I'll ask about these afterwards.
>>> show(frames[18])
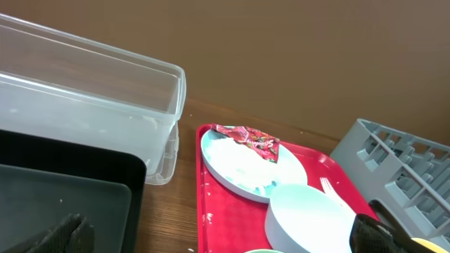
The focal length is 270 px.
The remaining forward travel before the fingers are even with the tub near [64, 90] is 19.0 centimetres.
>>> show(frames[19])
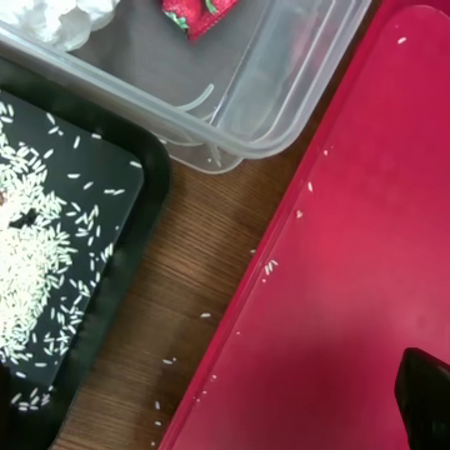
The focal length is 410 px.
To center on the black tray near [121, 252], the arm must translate left.
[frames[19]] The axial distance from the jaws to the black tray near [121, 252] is 13.7 centimetres.
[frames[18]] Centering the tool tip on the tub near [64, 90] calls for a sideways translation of 15.8 centimetres left.
